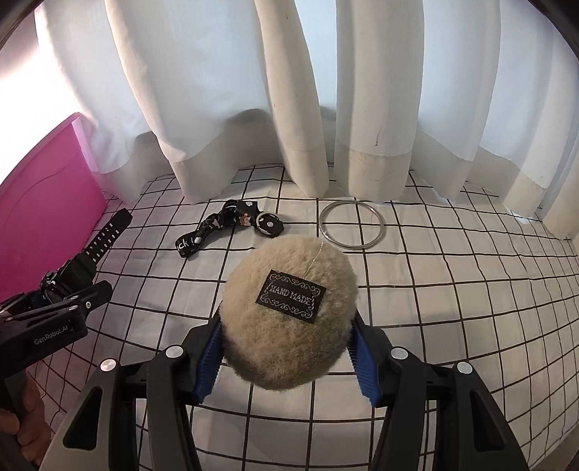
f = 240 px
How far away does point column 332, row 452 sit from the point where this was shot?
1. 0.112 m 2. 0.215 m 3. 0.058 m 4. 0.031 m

1

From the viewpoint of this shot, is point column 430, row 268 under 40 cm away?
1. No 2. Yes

2

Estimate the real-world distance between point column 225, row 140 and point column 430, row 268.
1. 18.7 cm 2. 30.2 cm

2

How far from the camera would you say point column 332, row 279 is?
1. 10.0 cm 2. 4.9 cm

1

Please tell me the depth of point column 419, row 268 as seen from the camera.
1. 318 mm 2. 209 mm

2

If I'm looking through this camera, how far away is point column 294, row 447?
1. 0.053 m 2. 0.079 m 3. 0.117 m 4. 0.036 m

3

